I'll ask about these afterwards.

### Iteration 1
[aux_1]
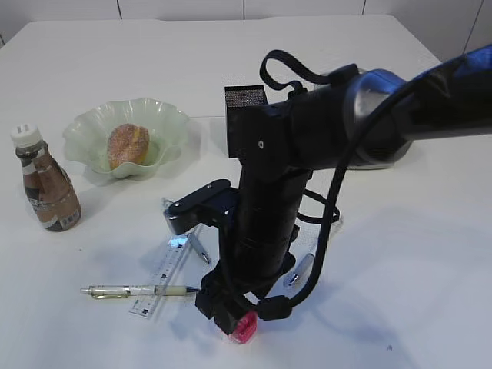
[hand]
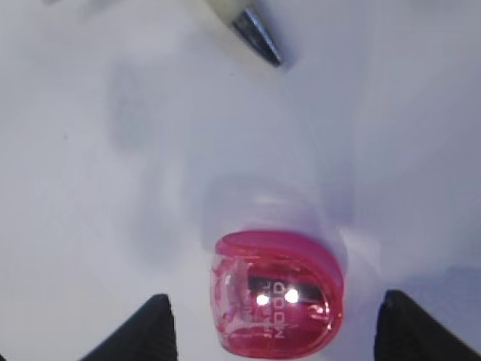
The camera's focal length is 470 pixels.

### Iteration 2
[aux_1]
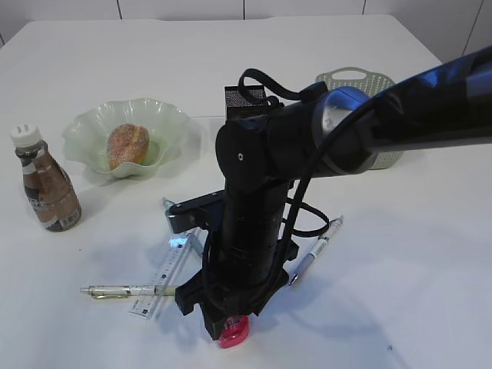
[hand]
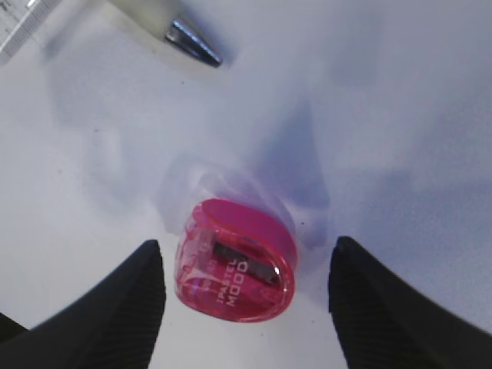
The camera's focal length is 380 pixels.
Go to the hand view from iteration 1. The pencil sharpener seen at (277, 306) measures 4 cm across.
